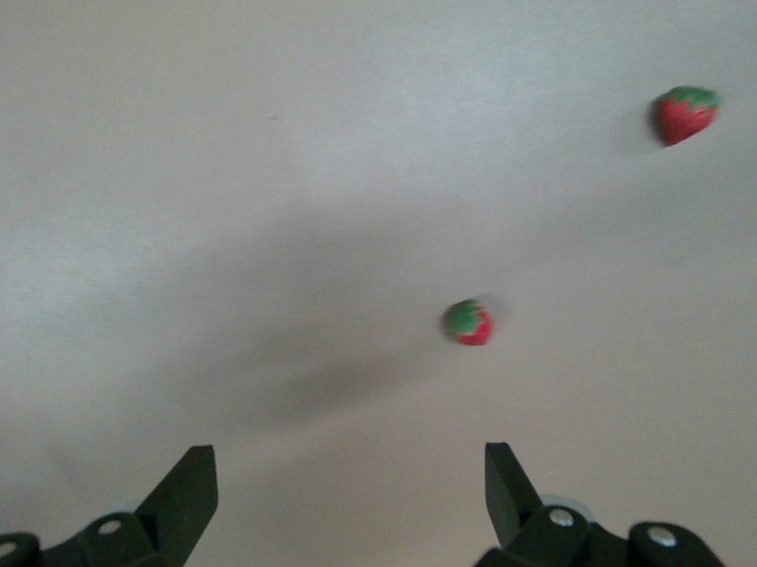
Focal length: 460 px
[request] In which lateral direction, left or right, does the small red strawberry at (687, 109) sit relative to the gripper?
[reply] right
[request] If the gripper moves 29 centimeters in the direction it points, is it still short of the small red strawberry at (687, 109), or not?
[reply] No
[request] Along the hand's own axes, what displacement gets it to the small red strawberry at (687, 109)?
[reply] Right by 21.0 centimeters, up by 15.8 centimeters, forward by 14.7 centimeters
